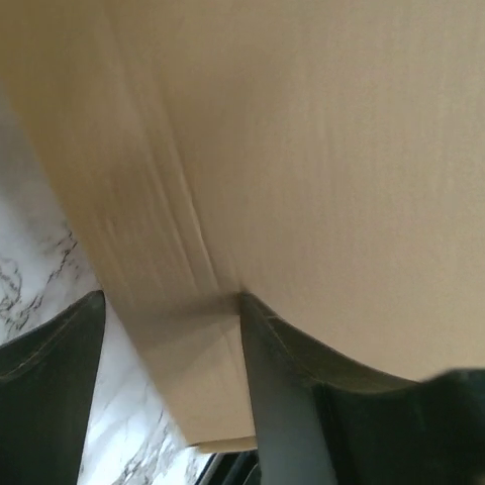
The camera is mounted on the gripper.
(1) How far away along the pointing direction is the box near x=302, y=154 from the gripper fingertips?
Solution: 0.8 centimeters
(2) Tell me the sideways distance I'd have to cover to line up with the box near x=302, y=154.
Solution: right: 3.8 centimeters
